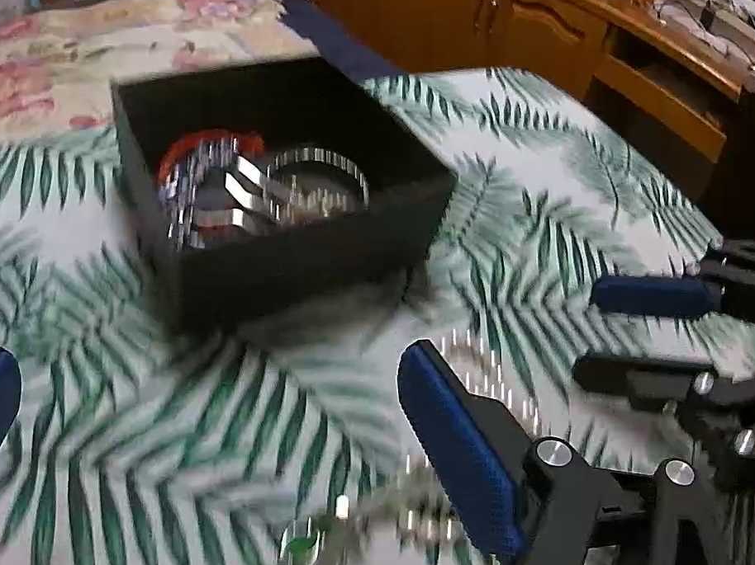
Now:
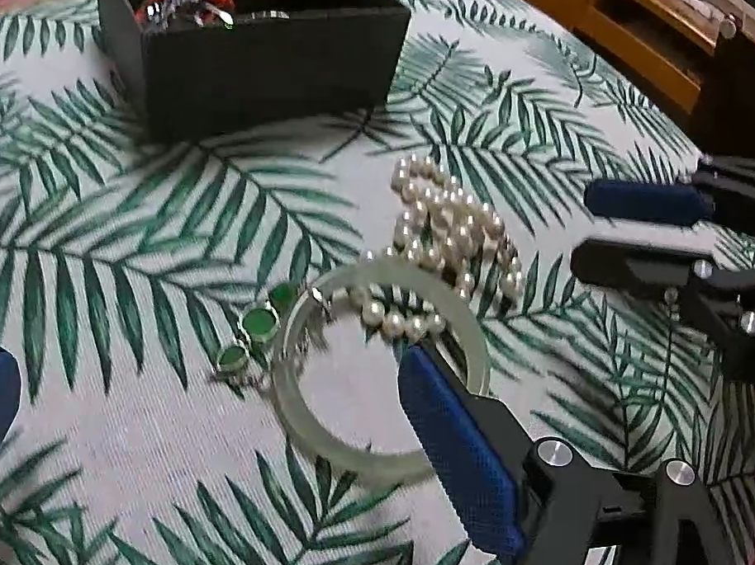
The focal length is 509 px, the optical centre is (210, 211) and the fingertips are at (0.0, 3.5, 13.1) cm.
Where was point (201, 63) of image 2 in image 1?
[235, 265]
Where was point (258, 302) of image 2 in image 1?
[299, 520]
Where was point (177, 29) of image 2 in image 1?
[207, 224]
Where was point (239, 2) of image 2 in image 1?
[266, 136]
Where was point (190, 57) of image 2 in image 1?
[224, 264]
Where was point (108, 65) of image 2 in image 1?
[133, 225]
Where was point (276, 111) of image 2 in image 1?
[314, 283]
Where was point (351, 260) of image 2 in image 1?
[391, 469]
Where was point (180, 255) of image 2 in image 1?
[221, 471]
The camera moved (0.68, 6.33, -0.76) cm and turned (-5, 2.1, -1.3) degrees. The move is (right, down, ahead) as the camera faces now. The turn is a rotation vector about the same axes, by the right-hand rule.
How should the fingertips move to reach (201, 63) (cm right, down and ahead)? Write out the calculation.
Match in image 1: (235, 265)
Lens distortion: small
Without the rotation = (235, 265) rotated by (5, -2.1, 1.3) degrees = (216, 221)
Parallax in y = 221 - 63 = 158 px
Pixels from centre = 221 - 211 = 10 px
Depth = (focal length * move down - pixels from centre * move ahead) / parallax = (509 * 6.33 - 10 * (-0.76)) / 158 = (3221.97 - (-7.6)) / 158 = 3229.57 / 158 = 20.4 cm
Right of the camera ~ -0.4 cm
Down from the camera ~ -6.1 cm
From the fingertips = (right, down, depth) - fingertips = (-0.4, -6.1, 20.4) - (0.0, 3.5, 13.1) = (-0.4, -9.6, 7.3) cm
Between the fingers? no
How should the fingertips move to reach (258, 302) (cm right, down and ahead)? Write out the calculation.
Match in image 1: (299, 520)
Lens distortion: too large to triangulate
Depth ~ 16.8 cm
Right of the camera = (x - centre x) * depth / focal length = (258 - 210) * 16.8 / 509 = 1.6 cm
Down from the camera = (y - centre y) * depth / focal length = (302 - 211) * 16.8 / 509 = 3.0 cm
From the fingertips = (right, down, depth) - fingertips = (1.6, 3.0, 16.8) - (0.0, 3.5, 13.1) = (1.6, -0.5, 3.7) cm
Between the fingers? no
